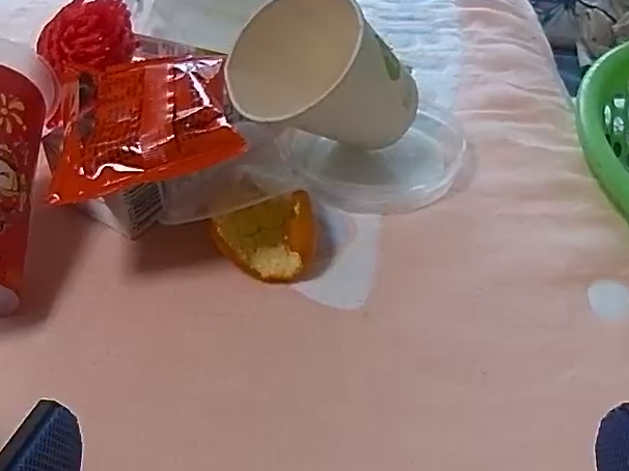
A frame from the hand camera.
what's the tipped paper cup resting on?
a clear plastic lid
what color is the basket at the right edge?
green
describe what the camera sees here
A tipped paper cup, a clear plastic lid, a shiny wrapper, a piece of orange peel and other small items are piled on a pink cloth surface, with a green basket at the right edge.
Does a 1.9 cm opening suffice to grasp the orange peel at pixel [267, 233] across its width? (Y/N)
N
